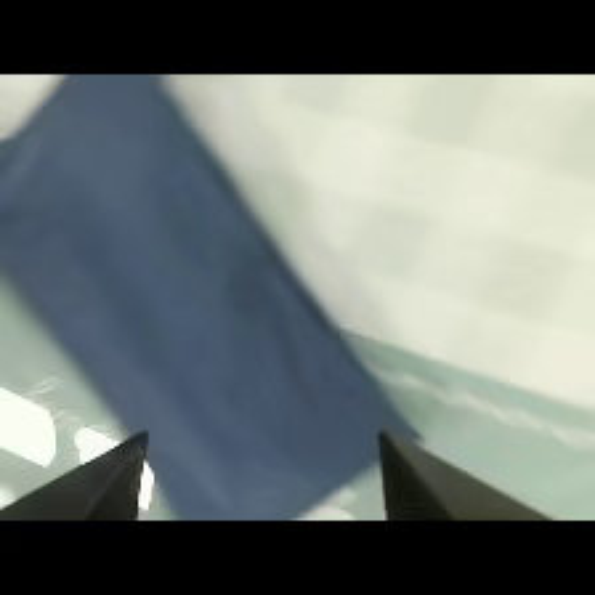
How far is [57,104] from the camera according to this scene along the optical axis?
39.8 centimetres

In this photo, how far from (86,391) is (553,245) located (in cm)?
31.8

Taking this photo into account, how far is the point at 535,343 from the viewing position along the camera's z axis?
13.50 inches

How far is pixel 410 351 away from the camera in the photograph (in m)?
0.37

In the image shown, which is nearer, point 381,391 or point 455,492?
point 455,492

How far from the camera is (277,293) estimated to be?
0.39m

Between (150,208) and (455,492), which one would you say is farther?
(150,208)

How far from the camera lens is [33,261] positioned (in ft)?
1.39

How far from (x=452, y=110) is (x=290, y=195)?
0.10 metres

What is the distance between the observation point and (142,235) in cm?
39.7

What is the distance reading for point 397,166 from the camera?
341 millimetres

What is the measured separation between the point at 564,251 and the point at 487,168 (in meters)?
0.06

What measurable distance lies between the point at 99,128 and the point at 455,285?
24.3cm

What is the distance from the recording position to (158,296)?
0.41 m

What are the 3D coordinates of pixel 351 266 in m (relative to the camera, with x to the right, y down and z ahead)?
(0.056, -0.038, 0.367)

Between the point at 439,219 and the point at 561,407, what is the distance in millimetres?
127

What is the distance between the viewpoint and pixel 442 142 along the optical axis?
0.33 m

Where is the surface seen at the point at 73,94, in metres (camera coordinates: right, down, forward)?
(-0.119, -0.152, 0.393)

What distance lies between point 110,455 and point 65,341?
0.924 ft

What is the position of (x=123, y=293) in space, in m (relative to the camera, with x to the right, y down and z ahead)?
(-0.091, -0.025, 0.411)

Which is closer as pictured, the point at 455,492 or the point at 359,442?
the point at 455,492
